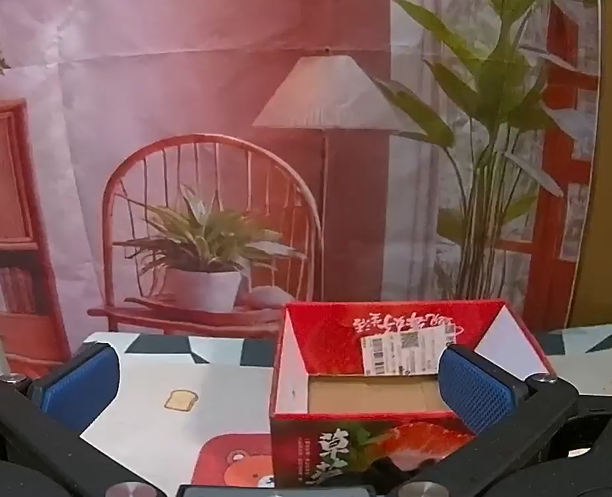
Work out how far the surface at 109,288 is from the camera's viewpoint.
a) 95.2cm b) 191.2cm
a
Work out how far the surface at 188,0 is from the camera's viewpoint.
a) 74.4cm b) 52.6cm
a
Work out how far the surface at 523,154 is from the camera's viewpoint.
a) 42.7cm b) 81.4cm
b
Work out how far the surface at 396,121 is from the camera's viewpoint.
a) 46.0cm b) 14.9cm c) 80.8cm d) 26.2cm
c
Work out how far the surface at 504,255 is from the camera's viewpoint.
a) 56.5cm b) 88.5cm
b
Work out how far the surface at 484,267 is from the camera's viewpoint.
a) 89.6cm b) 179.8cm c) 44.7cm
a
